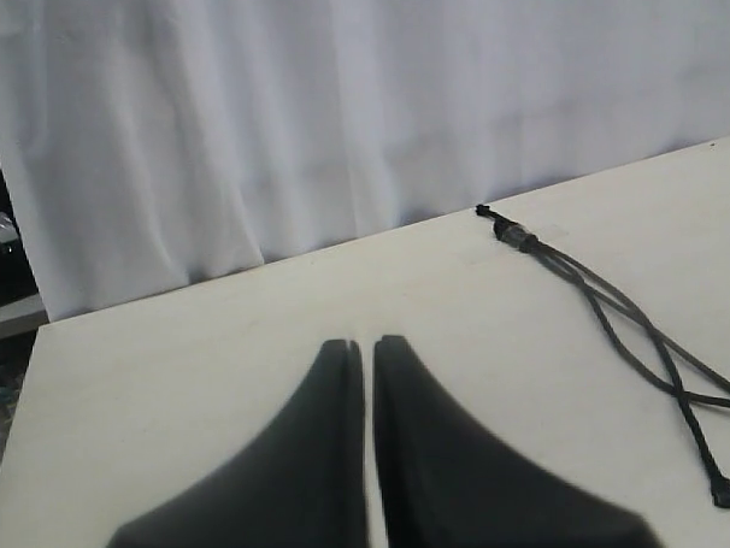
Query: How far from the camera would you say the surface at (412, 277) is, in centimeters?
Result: 70.1
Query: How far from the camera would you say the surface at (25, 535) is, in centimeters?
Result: 47.6
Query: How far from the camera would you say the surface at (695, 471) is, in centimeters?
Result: 43.8
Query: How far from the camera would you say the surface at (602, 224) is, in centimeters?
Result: 73.7
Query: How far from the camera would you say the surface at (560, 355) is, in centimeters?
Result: 55.7
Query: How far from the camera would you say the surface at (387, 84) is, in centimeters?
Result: 70.6
